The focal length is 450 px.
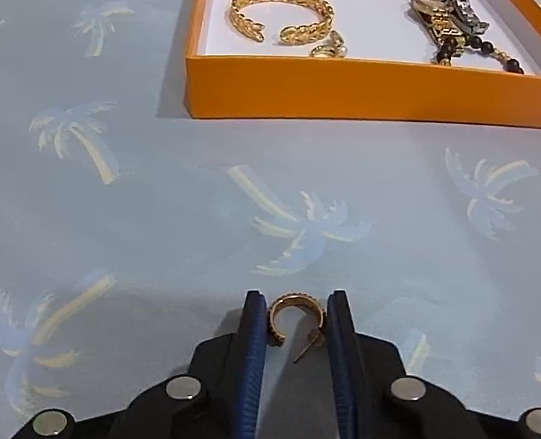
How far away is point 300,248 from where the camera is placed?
0.15 m

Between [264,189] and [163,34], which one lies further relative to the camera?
[163,34]

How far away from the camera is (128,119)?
180 millimetres

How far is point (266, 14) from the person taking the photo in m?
0.24

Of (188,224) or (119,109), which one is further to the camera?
(119,109)

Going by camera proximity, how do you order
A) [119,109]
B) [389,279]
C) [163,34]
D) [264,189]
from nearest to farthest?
[389,279] < [264,189] < [119,109] < [163,34]

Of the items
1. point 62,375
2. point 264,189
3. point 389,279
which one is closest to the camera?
point 62,375

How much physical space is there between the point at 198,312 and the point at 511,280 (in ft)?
0.35

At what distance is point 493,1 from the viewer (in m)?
0.27

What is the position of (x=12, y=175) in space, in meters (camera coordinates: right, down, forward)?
(-0.105, -0.016, 0.159)

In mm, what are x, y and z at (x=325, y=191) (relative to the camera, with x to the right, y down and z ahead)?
(20, -10, 162)

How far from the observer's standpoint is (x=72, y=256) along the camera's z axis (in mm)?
139

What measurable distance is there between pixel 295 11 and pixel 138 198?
0.519 ft

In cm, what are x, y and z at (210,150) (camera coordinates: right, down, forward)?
(-2.4, -2.7, 17.2)

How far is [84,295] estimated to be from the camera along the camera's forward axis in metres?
0.13

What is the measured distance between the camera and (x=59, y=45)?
0.21 metres

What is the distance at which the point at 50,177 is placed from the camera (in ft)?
0.52

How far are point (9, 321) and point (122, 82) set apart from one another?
12.3 cm

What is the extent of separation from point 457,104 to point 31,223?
0.18 meters

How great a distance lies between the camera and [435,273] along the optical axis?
0.14 metres

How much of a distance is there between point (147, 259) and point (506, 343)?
121 mm

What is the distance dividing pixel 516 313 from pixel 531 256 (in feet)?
0.09

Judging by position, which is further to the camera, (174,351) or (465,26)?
(465,26)
